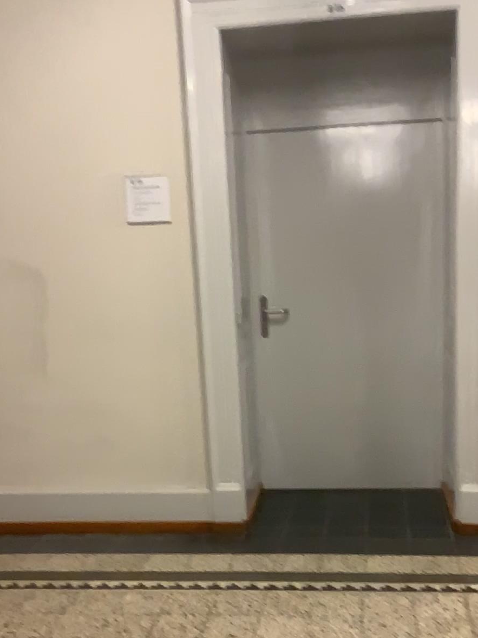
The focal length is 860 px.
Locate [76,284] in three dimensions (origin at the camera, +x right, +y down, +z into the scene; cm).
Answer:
(-79, -16, 424)

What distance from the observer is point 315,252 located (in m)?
4.68

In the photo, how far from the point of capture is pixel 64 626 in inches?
129

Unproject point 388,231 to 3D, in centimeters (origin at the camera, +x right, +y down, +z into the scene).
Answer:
(80, -46, 461)

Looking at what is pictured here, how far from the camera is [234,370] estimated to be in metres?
4.18

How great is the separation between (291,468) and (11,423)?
1.56 metres

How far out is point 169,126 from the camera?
408cm

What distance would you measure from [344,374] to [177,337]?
1051 millimetres

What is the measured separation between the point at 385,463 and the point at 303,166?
168 centimetres

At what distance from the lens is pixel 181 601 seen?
3460mm

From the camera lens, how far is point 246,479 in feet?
14.1

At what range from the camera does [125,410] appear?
4.28m

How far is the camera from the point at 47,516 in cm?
440

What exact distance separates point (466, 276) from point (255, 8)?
1.50 m

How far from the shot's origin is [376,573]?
11.9ft

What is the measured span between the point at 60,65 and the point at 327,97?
1.35 metres

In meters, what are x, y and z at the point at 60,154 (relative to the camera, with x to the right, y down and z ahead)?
(-0.84, -0.77, 4.18)
